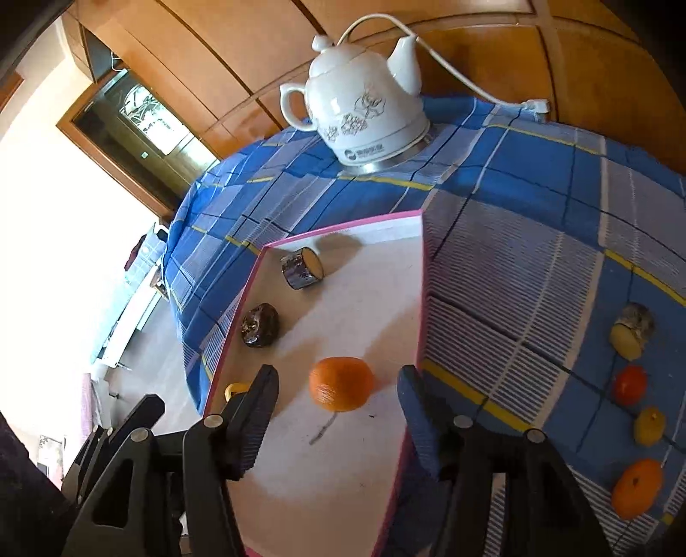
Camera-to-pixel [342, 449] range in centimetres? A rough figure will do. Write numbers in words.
Sixteen centimetres.
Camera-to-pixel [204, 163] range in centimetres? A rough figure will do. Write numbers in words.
Three hundred thirty-nine centimetres.
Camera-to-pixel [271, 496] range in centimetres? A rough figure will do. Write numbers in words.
Seventeen centimetres.
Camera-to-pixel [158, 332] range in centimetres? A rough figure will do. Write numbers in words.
One hundred seventy-seven centimetres.
